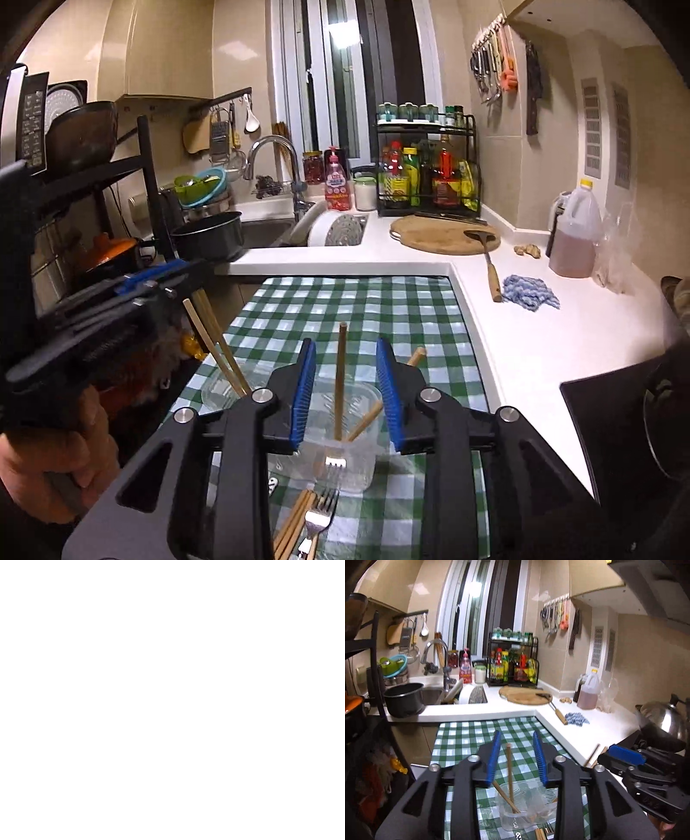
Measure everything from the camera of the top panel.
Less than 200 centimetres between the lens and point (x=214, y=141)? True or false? True
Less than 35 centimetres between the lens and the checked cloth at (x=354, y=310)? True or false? False
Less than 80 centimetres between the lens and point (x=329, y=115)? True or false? False
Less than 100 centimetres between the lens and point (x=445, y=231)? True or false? True
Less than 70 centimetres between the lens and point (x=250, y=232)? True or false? False
